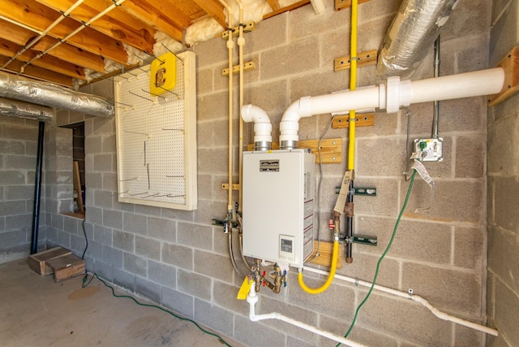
What is the real-world size of the cinder block at (445, 287) at its longest (meters)?
Answer:
0.38 m.
What is the Euclidean distance between the horizontal pvc exhaust pipe at (390, 97) and the black wire at (85, 240) (meters)?
Answer:
2.95 m.
